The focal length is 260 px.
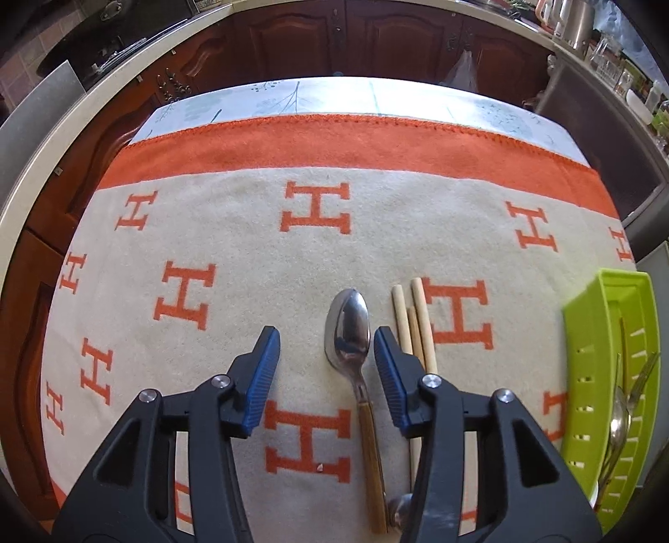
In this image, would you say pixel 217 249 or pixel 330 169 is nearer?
pixel 217 249

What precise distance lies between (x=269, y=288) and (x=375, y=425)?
0.326 ft

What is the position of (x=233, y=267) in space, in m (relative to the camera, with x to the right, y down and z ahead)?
(-0.061, 0.003, 0.158)

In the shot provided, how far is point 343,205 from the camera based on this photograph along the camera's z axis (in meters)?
0.173

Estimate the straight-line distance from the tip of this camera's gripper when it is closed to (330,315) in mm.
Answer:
11

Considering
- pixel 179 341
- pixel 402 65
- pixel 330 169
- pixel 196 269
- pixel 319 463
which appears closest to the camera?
pixel 319 463

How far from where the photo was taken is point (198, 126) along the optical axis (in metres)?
0.235

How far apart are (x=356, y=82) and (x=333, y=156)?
0.158m

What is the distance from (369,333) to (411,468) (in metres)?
0.084

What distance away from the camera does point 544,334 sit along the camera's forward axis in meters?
0.124

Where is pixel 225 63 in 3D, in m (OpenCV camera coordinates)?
(-0.309, -0.601, 0.559)

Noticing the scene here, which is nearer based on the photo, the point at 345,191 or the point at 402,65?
the point at 345,191

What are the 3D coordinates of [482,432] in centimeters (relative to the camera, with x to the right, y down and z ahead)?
(5.2, 5.7, 6.0)

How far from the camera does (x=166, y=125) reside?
0.257 m

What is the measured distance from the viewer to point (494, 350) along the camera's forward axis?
125mm

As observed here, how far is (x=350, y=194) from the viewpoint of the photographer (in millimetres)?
177

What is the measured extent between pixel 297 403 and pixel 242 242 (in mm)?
107

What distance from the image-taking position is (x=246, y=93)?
269 millimetres

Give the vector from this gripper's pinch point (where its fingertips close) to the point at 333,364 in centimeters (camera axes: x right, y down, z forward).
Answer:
(0.3, 1.9, -0.1)

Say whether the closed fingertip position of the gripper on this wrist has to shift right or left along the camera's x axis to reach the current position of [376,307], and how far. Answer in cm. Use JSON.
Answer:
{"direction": "right", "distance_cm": 2.8}

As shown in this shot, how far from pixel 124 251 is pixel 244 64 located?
0.842 meters

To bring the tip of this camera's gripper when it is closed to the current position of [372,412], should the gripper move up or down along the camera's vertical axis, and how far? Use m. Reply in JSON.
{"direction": "down", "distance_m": 0.044}

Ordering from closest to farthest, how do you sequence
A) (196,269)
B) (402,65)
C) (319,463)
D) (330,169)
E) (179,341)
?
(319,463) → (179,341) → (196,269) → (330,169) → (402,65)

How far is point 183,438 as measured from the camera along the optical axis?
0.368 feet

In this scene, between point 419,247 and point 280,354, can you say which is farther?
point 419,247

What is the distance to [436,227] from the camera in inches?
6.37
